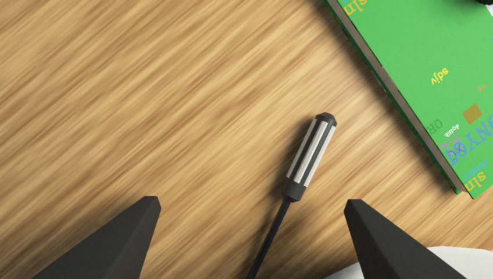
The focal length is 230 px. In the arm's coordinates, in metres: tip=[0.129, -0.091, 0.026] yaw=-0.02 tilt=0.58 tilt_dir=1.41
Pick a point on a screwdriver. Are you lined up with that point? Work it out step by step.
Screwdriver: at (299, 176)
Going straight down, the gripper lands at: (249, 195)
Offset right in the image ≈ 0.022 m
Offset up in the image ≈ 0.011 m
Image right, in the arm's axes = (cos(yaw), sin(yaw)) = (cos(-0.02), sin(-0.02)) = (1.000, -0.020)
Image up, in the arm's axes = (-sin(yaw), cos(yaw)) = (0.020, 1.000)
Move = offset right × image right + offset up × image up = 0.022 × (1.000, -0.020) + 0.011 × (0.020, 1.000) = (0.022, 0.011) m
New position = tip + move = (0.129, -0.091) + (0.022, 0.011) = (0.151, -0.080) m
Distance to move = √(0.022² + 0.011²) = 0.025 m
Lined up (within 0.02 m)? 0.025 ≥ 0.02, so no
